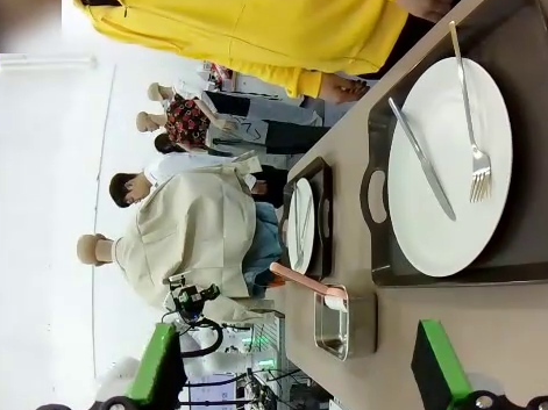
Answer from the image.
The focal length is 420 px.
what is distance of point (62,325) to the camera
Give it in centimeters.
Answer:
415 cm, roughly.
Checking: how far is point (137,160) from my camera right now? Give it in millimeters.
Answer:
4688 mm.
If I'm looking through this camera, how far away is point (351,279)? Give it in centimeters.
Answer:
Somewhere near 79 cm.
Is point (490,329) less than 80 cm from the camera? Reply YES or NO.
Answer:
YES
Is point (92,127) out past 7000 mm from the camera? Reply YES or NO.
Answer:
NO
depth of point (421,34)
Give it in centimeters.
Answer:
That's 78 cm.
